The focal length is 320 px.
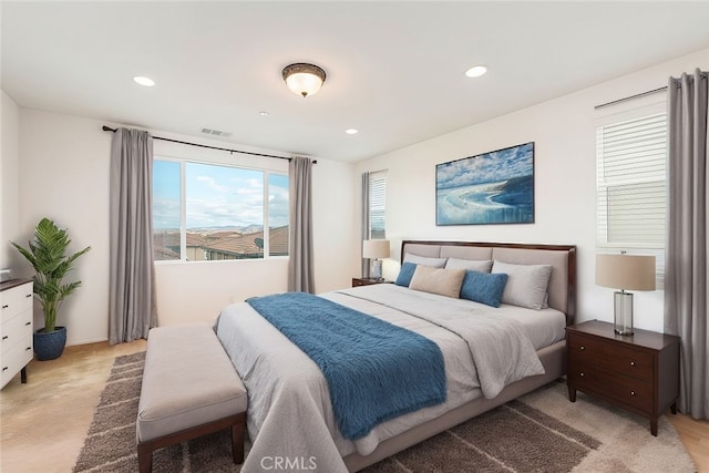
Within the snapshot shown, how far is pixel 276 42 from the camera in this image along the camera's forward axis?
223cm

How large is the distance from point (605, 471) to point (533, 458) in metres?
0.35

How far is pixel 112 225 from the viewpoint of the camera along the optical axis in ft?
12.6

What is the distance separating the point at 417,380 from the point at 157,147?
4291mm

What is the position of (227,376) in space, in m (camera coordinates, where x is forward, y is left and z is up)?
(1.89, 0.75, -0.82)

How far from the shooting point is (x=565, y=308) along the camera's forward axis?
2.95 meters

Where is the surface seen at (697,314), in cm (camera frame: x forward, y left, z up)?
(225, -240, -54)

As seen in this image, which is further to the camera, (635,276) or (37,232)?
(37,232)

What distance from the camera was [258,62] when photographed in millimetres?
2500

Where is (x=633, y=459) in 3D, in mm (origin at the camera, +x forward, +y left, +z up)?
(1861, -1617, -1292)

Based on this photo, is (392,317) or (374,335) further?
(392,317)

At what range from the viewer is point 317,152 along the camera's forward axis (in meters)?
5.26

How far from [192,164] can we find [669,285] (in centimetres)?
530

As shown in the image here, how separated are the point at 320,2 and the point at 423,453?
2.72 metres

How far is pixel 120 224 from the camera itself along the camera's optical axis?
12.8 feet

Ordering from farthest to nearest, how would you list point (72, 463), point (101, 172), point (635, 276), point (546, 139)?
point (101, 172) → point (546, 139) → point (635, 276) → point (72, 463)

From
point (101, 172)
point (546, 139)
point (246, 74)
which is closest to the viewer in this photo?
point (246, 74)

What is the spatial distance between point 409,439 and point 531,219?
99.9 inches

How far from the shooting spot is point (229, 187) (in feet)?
16.0

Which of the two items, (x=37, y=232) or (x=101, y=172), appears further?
(x=101, y=172)

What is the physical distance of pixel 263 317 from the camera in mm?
2682

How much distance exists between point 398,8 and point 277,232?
12.9 feet

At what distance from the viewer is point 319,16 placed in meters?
1.96
